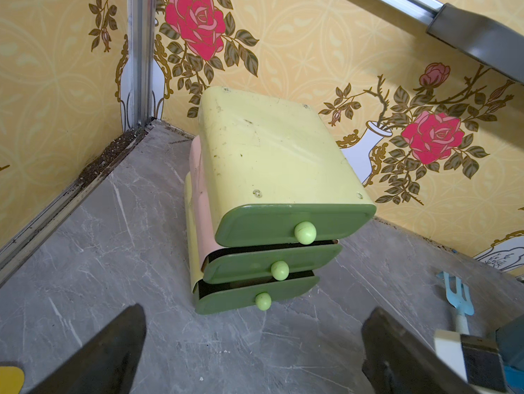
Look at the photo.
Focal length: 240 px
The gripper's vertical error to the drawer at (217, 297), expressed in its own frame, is 17.9 centimeters down.
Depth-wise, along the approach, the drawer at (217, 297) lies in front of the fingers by 15.7 centimeters.
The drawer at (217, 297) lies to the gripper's left.
